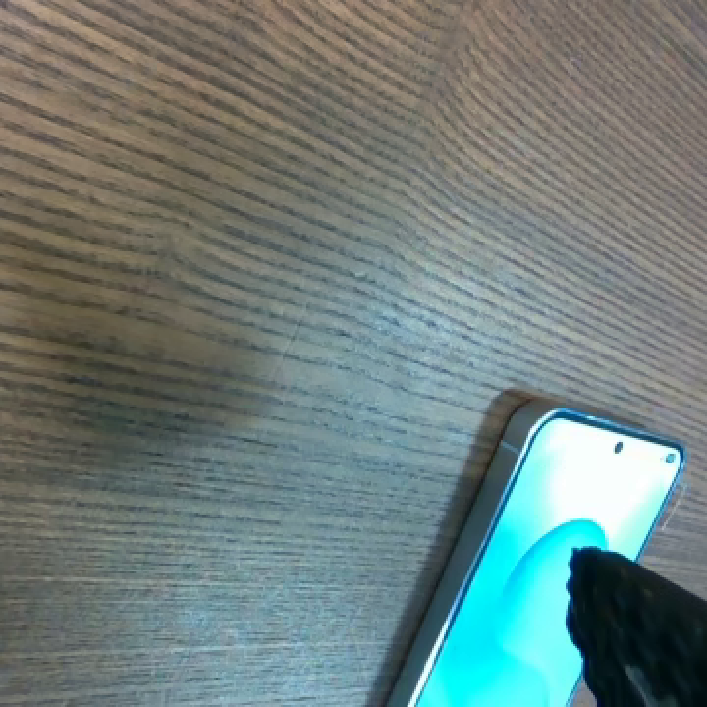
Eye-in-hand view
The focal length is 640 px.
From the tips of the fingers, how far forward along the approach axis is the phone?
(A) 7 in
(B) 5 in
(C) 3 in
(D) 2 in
(D) 2 in
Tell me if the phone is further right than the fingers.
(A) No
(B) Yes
(B) Yes
